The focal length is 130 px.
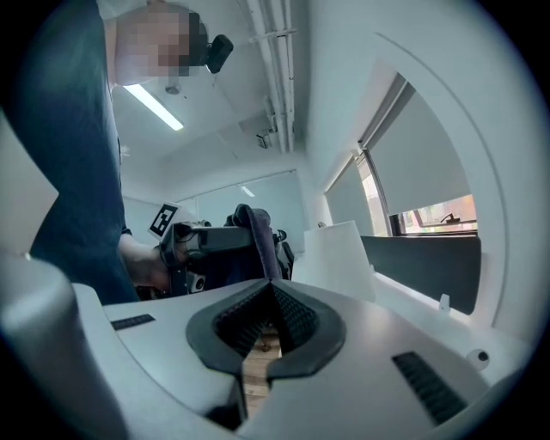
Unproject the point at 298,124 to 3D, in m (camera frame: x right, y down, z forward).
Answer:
(0.478, -1.854, 2.231)

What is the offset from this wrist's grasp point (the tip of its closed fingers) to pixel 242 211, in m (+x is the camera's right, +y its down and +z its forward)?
(-0.032, -0.060, 0.051)

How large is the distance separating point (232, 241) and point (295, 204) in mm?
2455

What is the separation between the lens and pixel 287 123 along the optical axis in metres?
1.843

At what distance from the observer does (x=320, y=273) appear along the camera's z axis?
0.743 feet

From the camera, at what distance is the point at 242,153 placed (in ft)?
9.216

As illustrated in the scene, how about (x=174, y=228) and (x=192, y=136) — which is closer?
(x=174, y=228)

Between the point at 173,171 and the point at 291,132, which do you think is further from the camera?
the point at 173,171

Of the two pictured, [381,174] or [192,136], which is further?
[192,136]

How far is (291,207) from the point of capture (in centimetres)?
255.6

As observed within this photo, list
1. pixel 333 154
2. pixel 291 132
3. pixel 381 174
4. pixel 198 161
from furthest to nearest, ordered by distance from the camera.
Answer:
pixel 198 161 > pixel 291 132 > pixel 333 154 > pixel 381 174

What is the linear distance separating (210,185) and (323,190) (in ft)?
8.238

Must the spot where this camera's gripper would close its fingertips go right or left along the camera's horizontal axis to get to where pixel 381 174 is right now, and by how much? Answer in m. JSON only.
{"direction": "right", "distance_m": 0.822}

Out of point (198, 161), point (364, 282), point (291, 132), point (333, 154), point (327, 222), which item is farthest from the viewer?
point (198, 161)

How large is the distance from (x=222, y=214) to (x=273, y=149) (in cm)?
183.9

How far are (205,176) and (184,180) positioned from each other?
731 millimetres

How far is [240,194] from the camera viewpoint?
8.970 feet

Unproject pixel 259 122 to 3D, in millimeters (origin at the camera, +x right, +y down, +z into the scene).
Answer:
(-338, -2219, 2623)

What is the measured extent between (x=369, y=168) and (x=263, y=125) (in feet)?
8.593

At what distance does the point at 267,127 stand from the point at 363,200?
8.607ft

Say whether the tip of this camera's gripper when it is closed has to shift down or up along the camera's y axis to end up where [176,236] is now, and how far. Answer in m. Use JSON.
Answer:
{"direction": "up", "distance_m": 0.025}

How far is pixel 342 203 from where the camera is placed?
63.00 inches

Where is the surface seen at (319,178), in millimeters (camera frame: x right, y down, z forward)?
(733, -645, 2018)

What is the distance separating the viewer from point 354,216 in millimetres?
1310

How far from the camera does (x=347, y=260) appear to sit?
0.209 m

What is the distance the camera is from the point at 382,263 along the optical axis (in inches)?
24.50

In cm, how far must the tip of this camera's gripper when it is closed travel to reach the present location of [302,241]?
245.9
